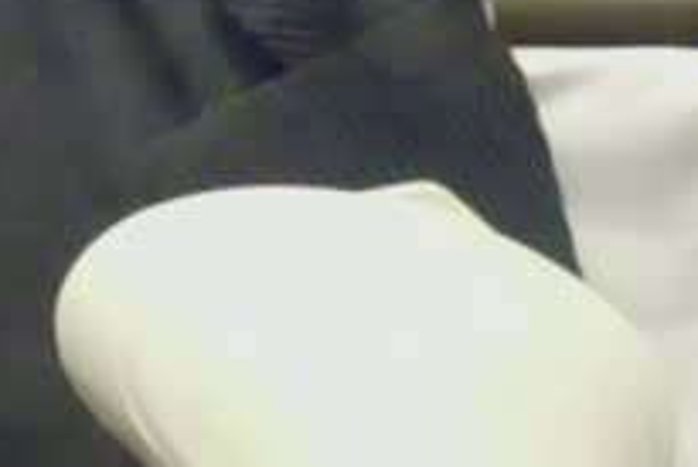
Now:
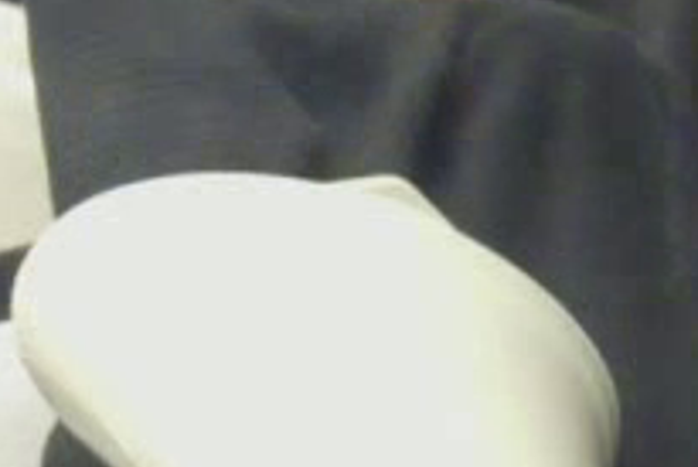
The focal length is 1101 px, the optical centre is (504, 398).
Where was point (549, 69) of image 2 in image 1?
out of view
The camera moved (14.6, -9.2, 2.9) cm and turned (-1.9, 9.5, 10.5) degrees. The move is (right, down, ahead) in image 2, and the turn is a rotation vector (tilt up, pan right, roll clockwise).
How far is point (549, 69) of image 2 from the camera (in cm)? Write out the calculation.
Same point in image 1: out of view, so can't triangulate
Depth by eye: about 24.2 cm
